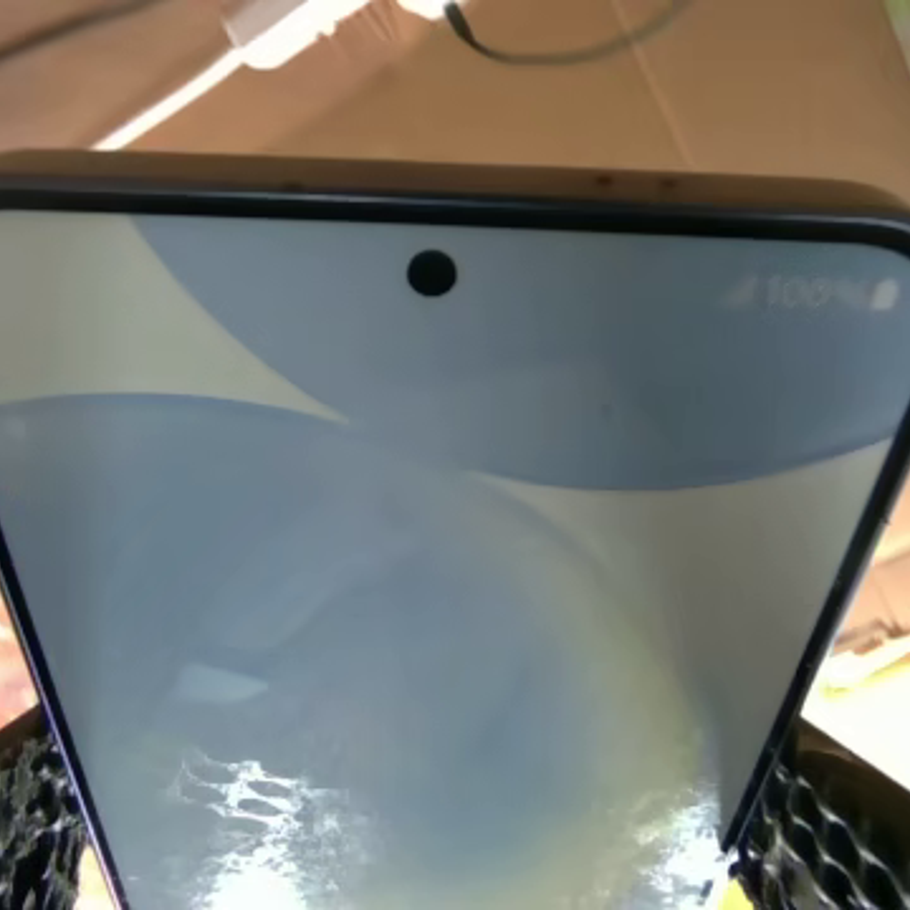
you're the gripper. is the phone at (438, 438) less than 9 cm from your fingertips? yep
